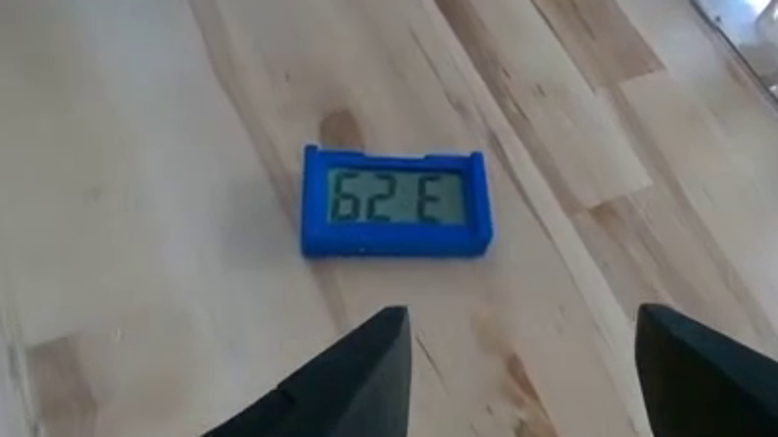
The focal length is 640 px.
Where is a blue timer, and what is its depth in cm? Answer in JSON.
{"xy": [387, 206], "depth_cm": 21.2}
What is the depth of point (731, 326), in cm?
23.2
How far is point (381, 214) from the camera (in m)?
0.21
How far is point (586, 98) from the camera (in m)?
0.27
